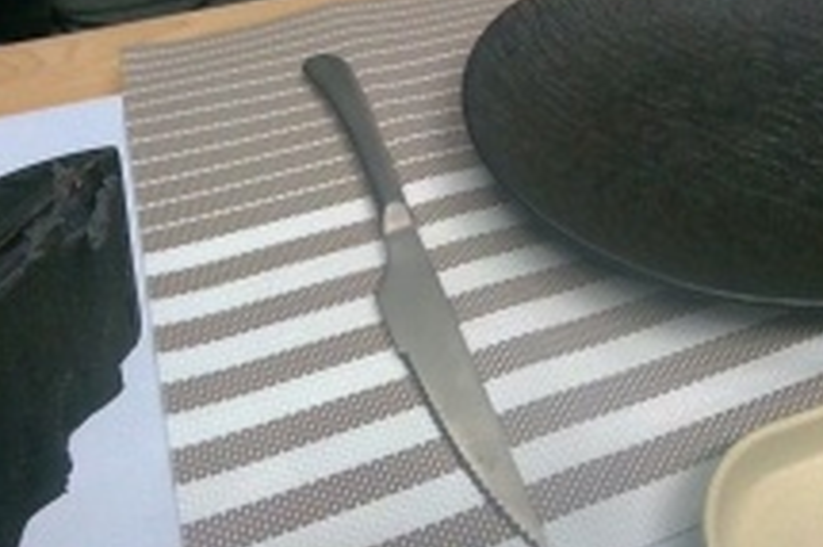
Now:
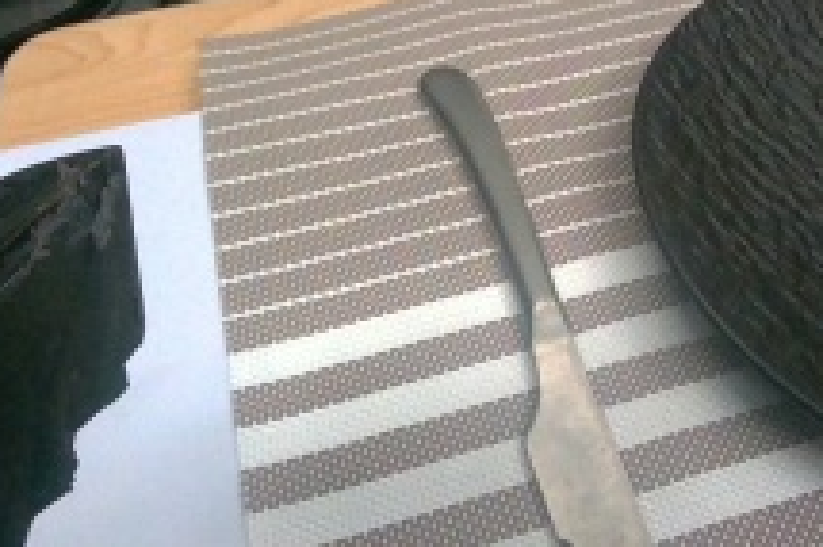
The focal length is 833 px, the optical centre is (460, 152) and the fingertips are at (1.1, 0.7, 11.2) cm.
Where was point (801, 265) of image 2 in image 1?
[589, 168]
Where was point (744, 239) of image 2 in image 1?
[546, 152]
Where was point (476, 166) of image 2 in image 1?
[346, 121]
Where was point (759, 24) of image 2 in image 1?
[567, 12]
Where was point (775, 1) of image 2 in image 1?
out of view
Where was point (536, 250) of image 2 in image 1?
[390, 173]
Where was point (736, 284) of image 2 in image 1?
[541, 181]
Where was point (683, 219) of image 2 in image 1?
[502, 142]
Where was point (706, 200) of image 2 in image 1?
[519, 129]
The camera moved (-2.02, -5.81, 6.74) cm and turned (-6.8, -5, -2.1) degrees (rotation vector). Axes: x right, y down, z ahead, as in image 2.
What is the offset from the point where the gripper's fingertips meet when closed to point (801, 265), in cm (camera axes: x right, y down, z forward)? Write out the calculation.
In image 1: (589, 168)
Lens distortion: small
Without the rotation = (589, 168) rotated by (6.8, 5, 2.1) degrees = (667, 74)
Parallax in y = 74 - 265 = -191 px
Pixels from centre = 74 - 152 = -78 px
Depth = (focal length · move down - pixels from centre · move ahead) / parallax = (833 · (-5.81) - (-78) · 6.74) / (-191) = (-4839.73 - (-525.72)) / (-191) = -4314.01 / (-191) = 22.6 cm
Right of the camera = (x - centre x) · depth / focal length = (801 - 460) · 22.6 / 833 = 9.3 cm
Down from the camera = (y - centre y) · depth / focal length = (265 - 152) · 22.6 / 833 = 3.1 cm
From the fingertips = (right, down, depth) - fingertips = (9.3, 3.1, 22.6) - (1.1, 0.7, 11.2) = (8.2, 2.4, 11.4) cm
Would the fingertips close on that exact spot? no
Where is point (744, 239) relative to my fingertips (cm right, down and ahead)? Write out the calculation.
In image 1: (546, 152)
Lens distortion: small
Without the rotation = (546, 152) rotated by (6.8, 5, 2.1) degrees = (623, 57)
Parallax in y = 57 - 239 = -182 px
Pixels from centre = 57 - 152 = -95 px
Depth = (focal length · move down - pixels from centre · move ahead) / parallax = (833 · (-5.81) - (-95) · 6.74) / (-182) = (-4839.73 - (-640.3)) / (-182) = -4199.43 / (-182) = 23.1 cm
Right of the camera = (x - centre x) · depth / focal length = (744 - 460) · 23.1 / 833 = 7.9 cm
Down from the camera = (y - centre y) · depth / focal length = (239 - 152) · 23.1 / 833 = 2.4 cm
From the fingertips = (right, down, depth) - fingertips = (7.9, 2.4, 23.1) - (1.1, 0.7, 11.2) = (6.8, 1.7, 11.9) cm
Would the fingertips close on that exact spot? no
